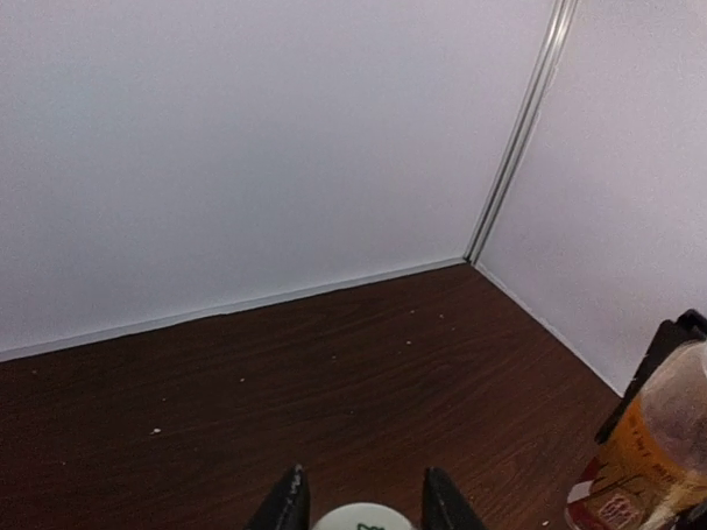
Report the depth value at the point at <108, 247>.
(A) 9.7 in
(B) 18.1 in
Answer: (B) 18.1 in
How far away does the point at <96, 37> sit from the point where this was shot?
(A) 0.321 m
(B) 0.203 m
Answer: (A) 0.321 m
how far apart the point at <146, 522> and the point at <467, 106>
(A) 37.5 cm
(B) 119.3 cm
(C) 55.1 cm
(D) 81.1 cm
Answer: (D) 81.1 cm
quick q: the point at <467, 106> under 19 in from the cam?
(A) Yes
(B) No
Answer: (B) No
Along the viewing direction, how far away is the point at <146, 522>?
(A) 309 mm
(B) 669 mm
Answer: (A) 309 mm
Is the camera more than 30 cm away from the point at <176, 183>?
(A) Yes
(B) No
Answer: (A) Yes
